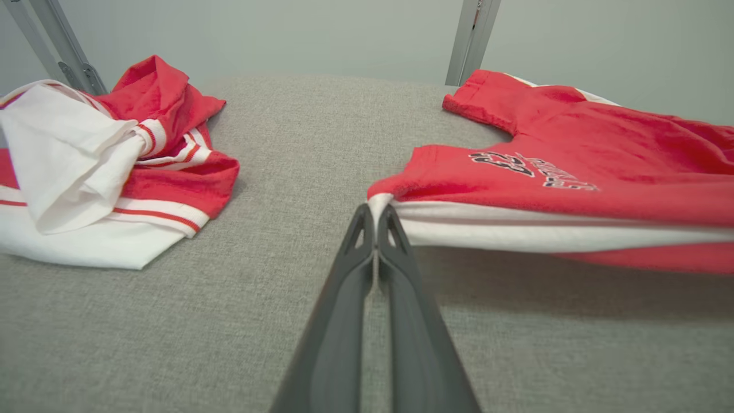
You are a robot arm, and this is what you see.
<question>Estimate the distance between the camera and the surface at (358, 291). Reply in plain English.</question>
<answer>It's 71 mm away.</answer>
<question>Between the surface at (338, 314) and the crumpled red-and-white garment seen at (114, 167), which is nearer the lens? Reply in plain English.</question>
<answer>The closer one is the surface at (338, 314).</answer>
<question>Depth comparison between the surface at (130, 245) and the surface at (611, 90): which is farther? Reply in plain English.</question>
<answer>I'd go with the surface at (611, 90).</answer>
